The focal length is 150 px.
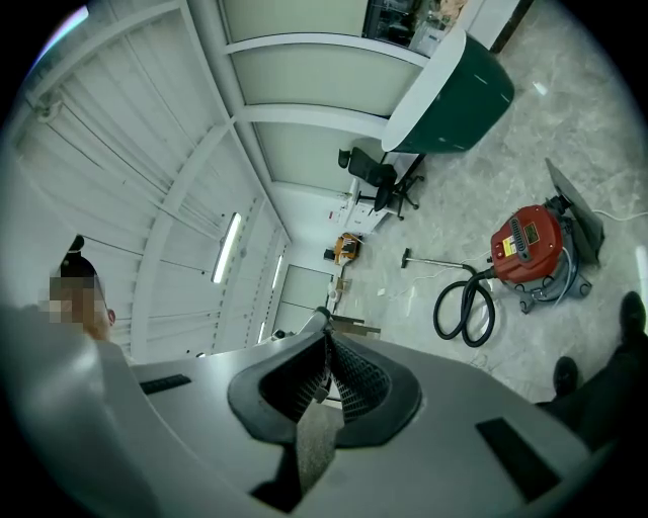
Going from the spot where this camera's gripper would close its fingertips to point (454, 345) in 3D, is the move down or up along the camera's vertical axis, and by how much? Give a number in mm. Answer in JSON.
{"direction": "down", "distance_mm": 532}

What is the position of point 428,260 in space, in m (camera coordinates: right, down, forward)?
(1.003, 0.004, 1.312)

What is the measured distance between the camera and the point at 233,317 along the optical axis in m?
3.438

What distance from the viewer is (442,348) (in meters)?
0.869

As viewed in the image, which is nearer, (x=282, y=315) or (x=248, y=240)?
(x=248, y=240)

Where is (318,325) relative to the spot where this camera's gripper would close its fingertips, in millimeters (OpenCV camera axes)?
(-1, 38, 99)

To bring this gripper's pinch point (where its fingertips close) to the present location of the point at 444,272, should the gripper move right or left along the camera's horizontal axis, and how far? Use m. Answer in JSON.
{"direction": "right", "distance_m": 1.005}

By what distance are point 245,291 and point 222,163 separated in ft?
10.348

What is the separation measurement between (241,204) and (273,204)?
4.299 feet

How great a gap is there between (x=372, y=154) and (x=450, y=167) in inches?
50.49

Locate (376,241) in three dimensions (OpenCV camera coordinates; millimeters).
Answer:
(1121, -408, 3221)

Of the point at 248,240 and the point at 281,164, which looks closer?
the point at 281,164

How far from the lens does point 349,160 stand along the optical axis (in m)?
2.067

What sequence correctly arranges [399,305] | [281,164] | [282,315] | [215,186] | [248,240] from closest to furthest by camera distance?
[399,305] < [215,186] < [281,164] < [248,240] < [282,315]

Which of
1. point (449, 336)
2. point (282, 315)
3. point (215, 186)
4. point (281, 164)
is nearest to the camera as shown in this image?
point (449, 336)

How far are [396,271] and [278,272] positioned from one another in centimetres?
419.2

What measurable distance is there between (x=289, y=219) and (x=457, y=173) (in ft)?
14.287

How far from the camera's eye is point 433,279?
3.957 ft

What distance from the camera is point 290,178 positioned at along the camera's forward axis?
10.111 ft

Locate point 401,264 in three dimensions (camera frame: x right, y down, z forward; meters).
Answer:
(1.011, 0.059, 1.892)

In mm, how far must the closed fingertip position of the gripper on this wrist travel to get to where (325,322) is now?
108

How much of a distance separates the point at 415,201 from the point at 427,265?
95.2 centimetres

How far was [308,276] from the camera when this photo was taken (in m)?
5.539

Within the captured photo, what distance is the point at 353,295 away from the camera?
399.4cm

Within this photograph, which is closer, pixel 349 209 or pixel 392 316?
pixel 392 316

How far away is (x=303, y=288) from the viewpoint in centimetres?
543.7

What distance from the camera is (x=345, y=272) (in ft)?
18.287
